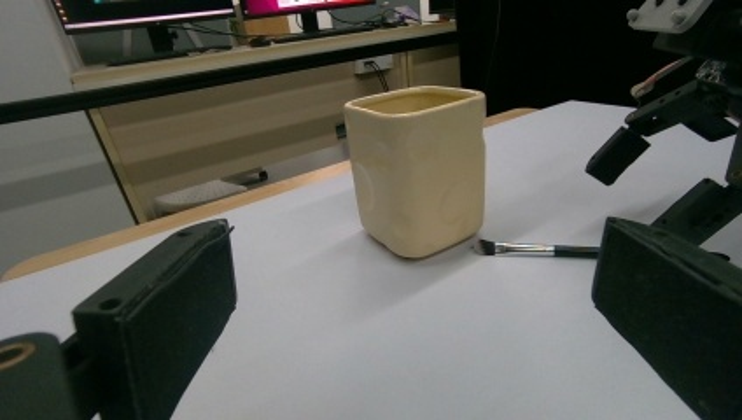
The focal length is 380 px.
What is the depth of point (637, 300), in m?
0.077
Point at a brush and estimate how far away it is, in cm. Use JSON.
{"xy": [532, 251], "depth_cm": 27.5}
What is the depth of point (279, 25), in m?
1.821
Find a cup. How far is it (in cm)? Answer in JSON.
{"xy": [417, 184], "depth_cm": 24.8}
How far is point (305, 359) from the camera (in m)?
0.210
